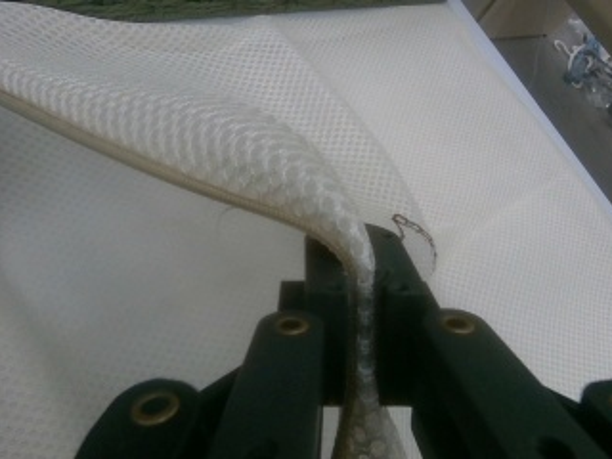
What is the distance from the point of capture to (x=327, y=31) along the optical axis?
31.5cm

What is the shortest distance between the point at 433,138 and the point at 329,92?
8.4 centimetres

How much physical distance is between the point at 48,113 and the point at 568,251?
0.328 metres

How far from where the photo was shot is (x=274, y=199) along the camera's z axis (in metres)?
0.095

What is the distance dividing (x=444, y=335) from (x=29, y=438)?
16.9cm

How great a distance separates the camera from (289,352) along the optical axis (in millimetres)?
64

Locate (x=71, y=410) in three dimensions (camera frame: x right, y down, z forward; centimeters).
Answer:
(-9.4, 7.2, 16.6)

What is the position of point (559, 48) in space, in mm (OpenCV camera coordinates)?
(972, -694, 1575)

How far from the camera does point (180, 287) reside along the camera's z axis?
20.0 cm

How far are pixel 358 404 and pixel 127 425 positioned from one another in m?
0.045

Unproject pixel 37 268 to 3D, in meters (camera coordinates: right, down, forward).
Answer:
(-0.119, 0.017, 0.183)

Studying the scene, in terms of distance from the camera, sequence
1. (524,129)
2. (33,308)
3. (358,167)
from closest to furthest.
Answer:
(33,308) < (358,167) < (524,129)

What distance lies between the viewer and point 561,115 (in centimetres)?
139.6

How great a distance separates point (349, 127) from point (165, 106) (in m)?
0.189

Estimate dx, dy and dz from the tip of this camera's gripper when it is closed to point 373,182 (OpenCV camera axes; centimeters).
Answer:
(3.2, -3.5, 14.3)

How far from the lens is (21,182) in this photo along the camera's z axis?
0.195 metres

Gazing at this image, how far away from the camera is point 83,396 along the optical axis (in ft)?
0.554

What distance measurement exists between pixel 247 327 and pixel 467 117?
9.50 inches

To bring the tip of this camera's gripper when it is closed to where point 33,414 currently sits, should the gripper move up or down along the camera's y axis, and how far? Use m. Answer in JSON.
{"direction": "down", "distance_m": 0.065}

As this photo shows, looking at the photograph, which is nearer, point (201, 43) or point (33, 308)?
point (33, 308)

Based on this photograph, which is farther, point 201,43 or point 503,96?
point 503,96

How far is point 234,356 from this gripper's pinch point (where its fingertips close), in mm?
108

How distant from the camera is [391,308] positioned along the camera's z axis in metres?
0.077

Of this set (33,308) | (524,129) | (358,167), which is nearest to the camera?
(33,308)

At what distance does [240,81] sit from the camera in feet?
0.872

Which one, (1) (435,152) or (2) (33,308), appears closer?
(2) (33,308)

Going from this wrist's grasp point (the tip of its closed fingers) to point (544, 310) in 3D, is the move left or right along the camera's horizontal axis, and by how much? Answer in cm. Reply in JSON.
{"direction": "right", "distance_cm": 14.8}
